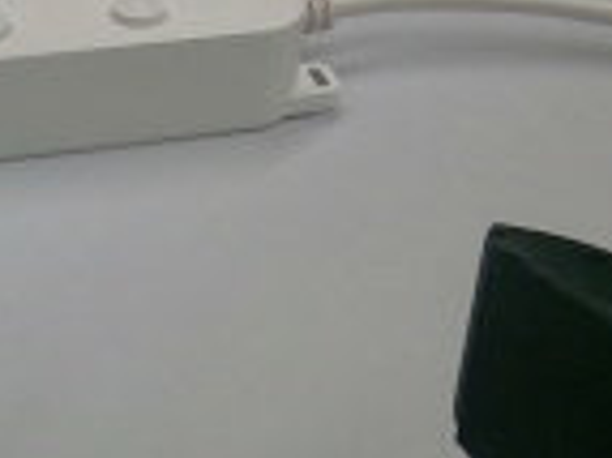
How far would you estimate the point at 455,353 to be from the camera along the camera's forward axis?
21.6cm

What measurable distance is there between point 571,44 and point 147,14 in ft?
0.479

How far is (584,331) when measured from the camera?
9.7 cm

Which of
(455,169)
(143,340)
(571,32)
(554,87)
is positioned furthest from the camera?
(571,32)

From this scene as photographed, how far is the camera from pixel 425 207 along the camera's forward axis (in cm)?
25.5

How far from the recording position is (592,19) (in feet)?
1.045

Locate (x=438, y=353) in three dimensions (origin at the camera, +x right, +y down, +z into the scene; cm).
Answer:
(2.8, 2.8, 21.5)

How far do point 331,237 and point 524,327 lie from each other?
138 millimetres

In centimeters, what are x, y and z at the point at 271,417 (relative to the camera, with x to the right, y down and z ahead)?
(-0.7, 3.9, 19.4)

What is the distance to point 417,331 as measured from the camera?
0.720ft

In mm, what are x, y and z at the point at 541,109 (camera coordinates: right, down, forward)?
(65, -34, 299)

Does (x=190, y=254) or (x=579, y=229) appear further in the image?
(x=579, y=229)

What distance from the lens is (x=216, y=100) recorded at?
0.260 m

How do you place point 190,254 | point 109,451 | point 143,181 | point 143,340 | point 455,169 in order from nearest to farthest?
point 109,451 → point 143,340 → point 190,254 → point 143,181 → point 455,169

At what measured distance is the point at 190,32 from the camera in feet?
0.821

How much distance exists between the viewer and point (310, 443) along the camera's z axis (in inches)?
7.49

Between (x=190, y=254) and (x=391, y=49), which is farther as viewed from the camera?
(x=391, y=49)

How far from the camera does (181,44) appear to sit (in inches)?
9.75

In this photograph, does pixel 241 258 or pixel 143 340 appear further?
pixel 241 258

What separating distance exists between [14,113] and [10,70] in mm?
12

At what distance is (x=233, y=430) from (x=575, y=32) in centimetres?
20.5

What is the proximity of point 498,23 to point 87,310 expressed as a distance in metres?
0.189

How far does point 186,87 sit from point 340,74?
6.4cm
